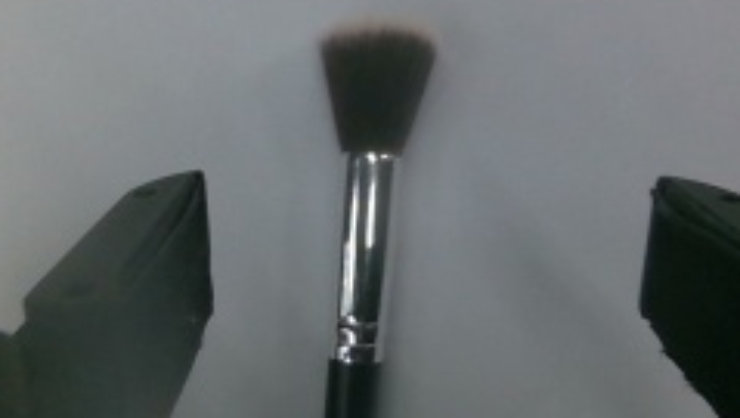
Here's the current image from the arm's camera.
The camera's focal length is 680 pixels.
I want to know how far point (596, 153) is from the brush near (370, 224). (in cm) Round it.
5cm

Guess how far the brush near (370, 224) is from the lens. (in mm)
It's about 150mm away.

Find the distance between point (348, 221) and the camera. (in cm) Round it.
Estimated at 15cm.

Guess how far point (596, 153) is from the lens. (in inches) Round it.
Looks like 6in.

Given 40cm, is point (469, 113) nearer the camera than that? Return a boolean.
true

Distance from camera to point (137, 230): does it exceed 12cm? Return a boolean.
false

